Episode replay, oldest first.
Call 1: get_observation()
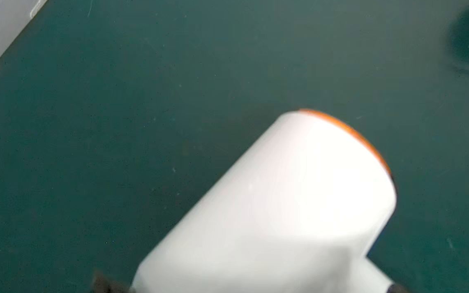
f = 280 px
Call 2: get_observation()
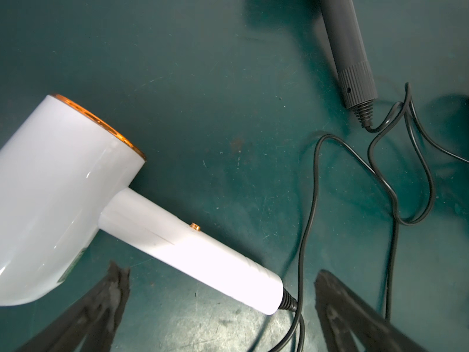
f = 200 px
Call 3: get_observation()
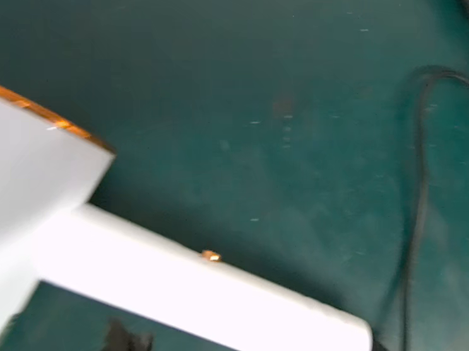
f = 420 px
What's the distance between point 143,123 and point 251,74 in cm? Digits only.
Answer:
6.8
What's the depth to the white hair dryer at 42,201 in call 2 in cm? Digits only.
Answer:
10.1
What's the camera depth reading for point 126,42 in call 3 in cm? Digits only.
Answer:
26.8
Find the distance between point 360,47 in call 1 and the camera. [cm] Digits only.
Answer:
24.5
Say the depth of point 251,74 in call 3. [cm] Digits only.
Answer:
27.0
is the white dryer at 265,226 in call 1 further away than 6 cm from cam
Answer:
yes
